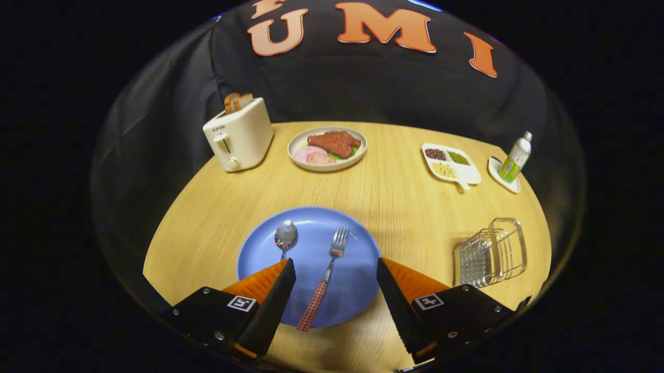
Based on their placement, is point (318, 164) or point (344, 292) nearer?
point (344, 292)

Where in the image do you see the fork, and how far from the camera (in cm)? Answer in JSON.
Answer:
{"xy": [325, 277], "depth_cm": 20.4}

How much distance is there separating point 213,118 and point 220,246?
0.354m

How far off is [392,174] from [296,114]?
0.568 meters

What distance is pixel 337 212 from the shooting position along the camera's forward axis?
0.260m

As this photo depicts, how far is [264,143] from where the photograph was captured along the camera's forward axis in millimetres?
425

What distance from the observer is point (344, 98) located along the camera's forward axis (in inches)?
22.12

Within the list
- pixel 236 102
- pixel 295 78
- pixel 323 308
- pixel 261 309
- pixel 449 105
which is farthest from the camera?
pixel 295 78

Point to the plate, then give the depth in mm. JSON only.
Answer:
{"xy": [358, 290], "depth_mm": 187}

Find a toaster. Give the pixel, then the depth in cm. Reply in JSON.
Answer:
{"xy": [238, 135], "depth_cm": 31.5}

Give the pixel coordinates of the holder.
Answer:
(493, 253)

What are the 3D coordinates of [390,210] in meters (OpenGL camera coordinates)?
(0.097, -0.035, -0.291)

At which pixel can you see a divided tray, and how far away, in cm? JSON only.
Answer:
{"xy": [450, 162], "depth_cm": 35.9}

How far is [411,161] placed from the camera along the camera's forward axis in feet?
1.276

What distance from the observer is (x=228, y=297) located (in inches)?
2.55

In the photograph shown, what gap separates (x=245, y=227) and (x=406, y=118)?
66.3 centimetres

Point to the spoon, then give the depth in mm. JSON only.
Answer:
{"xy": [285, 237], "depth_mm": 243}

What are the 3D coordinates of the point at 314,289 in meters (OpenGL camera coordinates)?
(-0.030, -0.149, -0.195)

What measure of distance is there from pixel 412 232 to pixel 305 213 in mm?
180

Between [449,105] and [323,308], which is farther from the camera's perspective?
[449,105]

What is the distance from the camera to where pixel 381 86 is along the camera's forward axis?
18.90 inches

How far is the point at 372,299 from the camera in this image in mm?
161

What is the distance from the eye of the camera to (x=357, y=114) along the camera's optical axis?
60.8 centimetres
